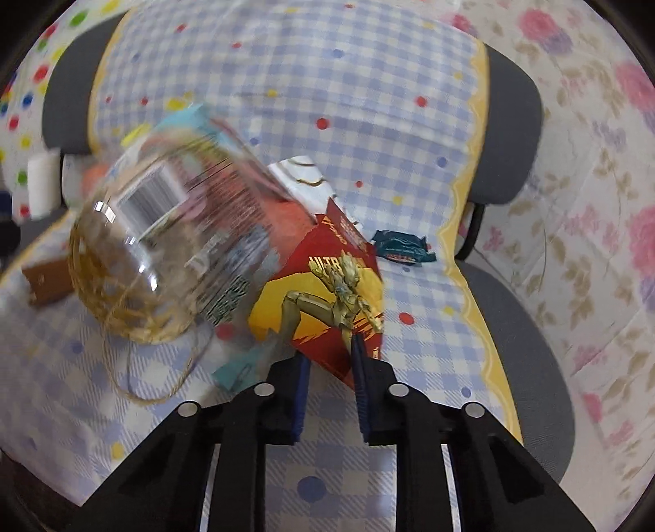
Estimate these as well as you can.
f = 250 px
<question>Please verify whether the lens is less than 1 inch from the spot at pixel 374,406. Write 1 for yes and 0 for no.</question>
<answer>0</answer>
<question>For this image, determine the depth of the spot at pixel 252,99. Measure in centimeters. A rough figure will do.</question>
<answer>I'd estimate 24 centimeters.</answer>
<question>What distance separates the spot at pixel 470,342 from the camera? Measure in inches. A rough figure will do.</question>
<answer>That's 8 inches.</answer>
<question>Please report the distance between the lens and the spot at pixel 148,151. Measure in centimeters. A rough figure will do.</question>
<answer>8 centimeters or so.</answer>
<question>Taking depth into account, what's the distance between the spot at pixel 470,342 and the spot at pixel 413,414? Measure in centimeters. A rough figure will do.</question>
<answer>The distance is about 18 centimeters.</answer>
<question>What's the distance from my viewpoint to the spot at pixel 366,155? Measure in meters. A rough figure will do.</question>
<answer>0.29 meters, roughly.</answer>
